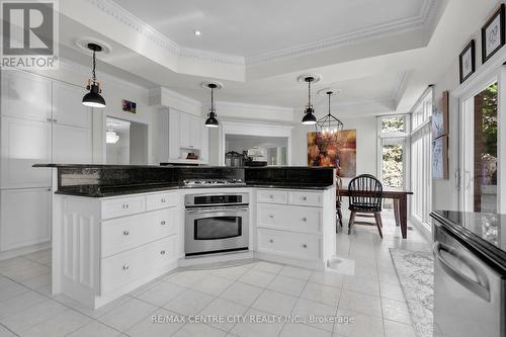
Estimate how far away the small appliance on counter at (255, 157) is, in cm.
336.7
